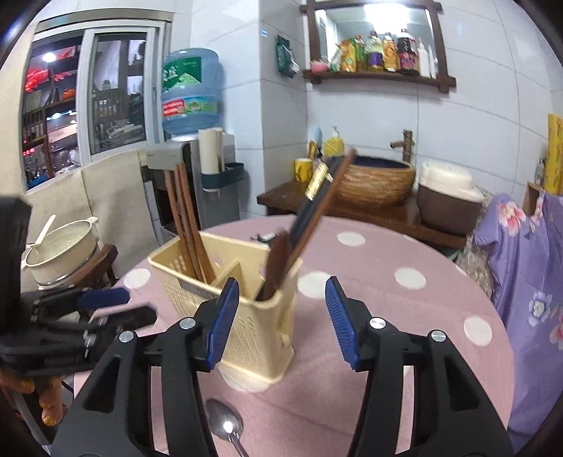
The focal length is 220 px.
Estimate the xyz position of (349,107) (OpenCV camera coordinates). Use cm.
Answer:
(34.3, -61.0, 94.1)

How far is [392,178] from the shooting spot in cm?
62.4

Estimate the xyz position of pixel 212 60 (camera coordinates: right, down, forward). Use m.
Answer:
(-0.292, -0.701, 0.673)

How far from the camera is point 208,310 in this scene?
0.081 m

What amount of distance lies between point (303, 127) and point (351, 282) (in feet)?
3.074

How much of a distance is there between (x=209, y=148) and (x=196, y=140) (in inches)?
3.29

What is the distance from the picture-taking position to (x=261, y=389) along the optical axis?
203mm

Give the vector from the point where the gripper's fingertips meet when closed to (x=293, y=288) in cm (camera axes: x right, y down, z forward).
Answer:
(1.0, 1.8, 5.8)

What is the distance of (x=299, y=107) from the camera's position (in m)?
0.999

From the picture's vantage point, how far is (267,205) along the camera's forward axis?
0.858 m

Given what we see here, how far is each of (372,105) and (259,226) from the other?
829 millimetres

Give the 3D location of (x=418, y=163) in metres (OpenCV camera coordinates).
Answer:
(0.666, -0.309, 0.868)

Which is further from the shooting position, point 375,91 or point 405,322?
point 375,91

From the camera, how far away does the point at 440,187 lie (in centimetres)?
47.7

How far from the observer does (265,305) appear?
0.140 m

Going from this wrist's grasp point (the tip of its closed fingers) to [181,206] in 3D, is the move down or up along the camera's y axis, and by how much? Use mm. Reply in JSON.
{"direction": "up", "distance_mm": 59}

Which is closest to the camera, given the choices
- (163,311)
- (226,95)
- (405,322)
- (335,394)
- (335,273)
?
(335,394)

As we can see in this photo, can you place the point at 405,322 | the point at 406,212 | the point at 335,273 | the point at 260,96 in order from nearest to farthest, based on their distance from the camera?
the point at 405,322 < the point at 335,273 < the point at 406,212 < the point at 260,96

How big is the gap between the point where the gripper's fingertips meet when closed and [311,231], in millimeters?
65

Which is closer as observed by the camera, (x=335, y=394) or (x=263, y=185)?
(x=335, y=394)

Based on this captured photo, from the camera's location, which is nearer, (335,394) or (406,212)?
(335,394)

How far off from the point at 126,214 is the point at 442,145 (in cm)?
153.6

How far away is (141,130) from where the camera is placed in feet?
2.761

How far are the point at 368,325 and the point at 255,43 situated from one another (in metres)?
0.987

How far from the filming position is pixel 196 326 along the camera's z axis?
0.069 meters

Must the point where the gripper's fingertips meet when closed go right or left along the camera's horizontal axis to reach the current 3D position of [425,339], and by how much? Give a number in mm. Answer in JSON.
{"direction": "right", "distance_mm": 53}

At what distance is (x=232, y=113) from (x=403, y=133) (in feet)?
2.533
